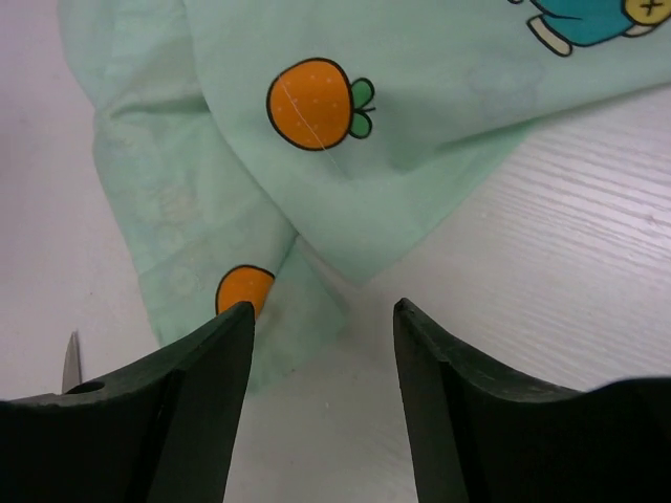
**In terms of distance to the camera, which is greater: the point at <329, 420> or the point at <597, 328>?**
the point at <329, 420>

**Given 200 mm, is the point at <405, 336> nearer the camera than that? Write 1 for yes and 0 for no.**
1

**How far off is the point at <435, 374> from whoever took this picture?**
about 86 mm

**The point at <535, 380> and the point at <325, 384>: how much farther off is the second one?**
about 104 mm

